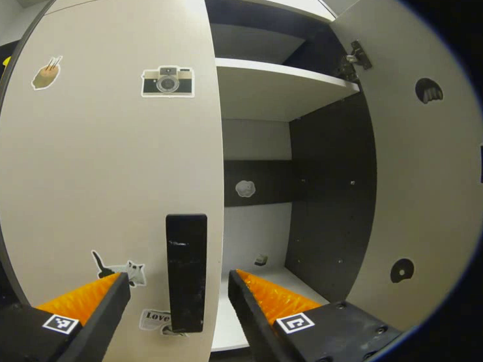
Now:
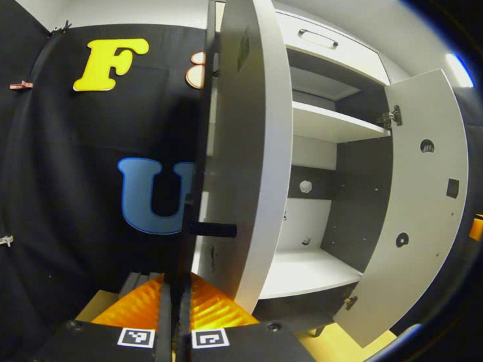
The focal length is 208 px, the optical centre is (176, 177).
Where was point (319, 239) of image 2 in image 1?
[280, 255]
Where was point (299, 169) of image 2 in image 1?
[236, 164]
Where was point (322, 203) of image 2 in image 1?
[278, 208]
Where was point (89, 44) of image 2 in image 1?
[4, 61]
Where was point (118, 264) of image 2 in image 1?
hidden
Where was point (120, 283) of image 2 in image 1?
hidden
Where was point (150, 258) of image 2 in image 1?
hidden
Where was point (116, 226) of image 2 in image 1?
hidden
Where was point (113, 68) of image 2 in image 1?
hidden
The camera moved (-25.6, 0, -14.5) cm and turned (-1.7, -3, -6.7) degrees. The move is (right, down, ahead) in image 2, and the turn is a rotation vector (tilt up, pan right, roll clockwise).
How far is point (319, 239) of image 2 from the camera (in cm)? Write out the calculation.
Match in image 1: (280, 255)
Lens distortion: too large to triangulate
Depth ≈ 63.6 cm
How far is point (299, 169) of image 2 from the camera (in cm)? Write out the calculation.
Match in image 1: (236, 164)
Lens distortion: too large to triangulate
Depth ≈ 61.9 cm
